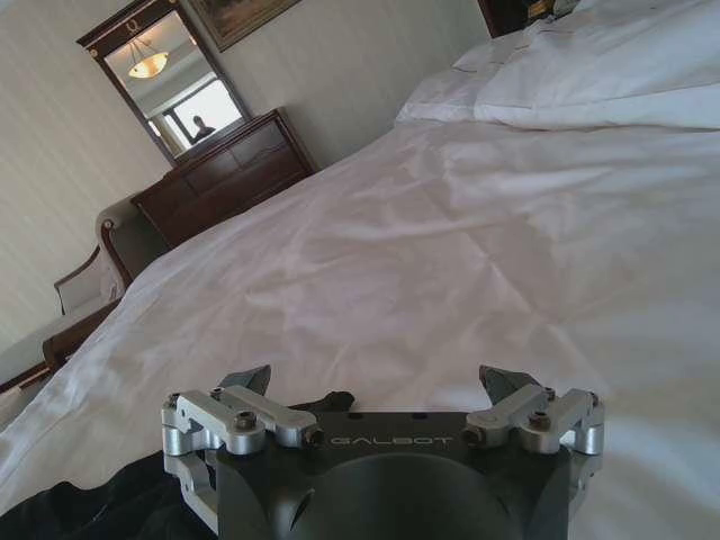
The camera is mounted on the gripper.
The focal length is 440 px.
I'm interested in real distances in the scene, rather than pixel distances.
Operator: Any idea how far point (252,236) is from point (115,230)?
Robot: 2.17 meters
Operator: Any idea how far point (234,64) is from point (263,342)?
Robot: 3.10 meters
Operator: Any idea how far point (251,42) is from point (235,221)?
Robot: 2.27 meters
